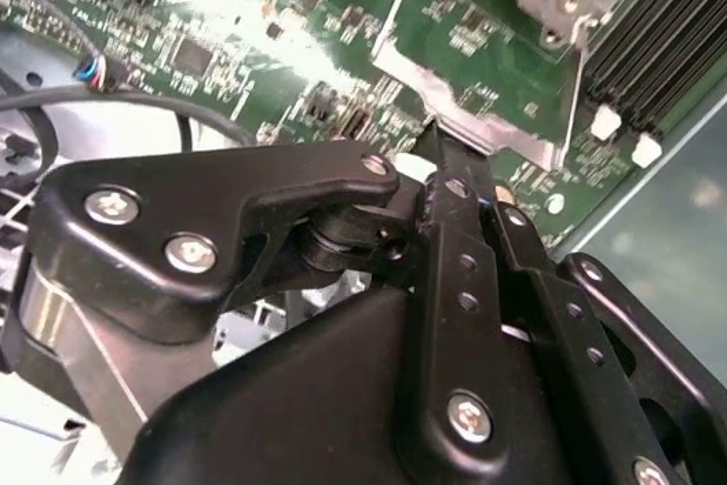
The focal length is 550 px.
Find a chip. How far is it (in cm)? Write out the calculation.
Pixel: (193, 58)
Opposite edges: (176, 51), (208, 64)
Size in the image = sqrt((208 - 176)^2 + (64 - 51)^2) = 35 px
Physical size ≈ 1.1 cm
Depth = focal length * physical size / size in the image = 550 * 1.1 / 35 = 17.3 cm
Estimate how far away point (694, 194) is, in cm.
18.7
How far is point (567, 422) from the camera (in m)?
0.075
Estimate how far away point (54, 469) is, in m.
0.172
